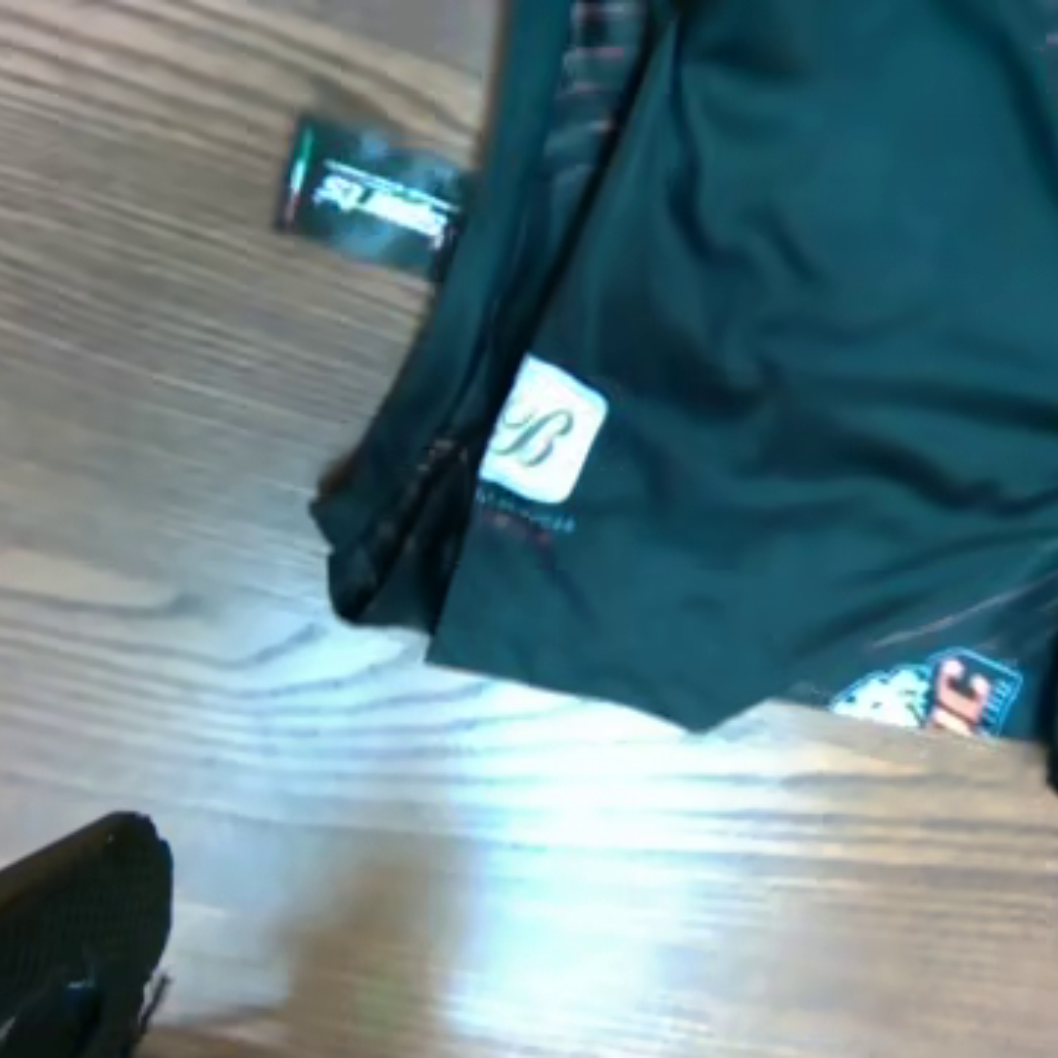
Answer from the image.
In this picture, the black woven label at (371,195) is positioned, with respect to the white label at (553,409), to the left.
Vertical direction of the white label at (553,409) from the black woven label at (371,195) in the frame: down
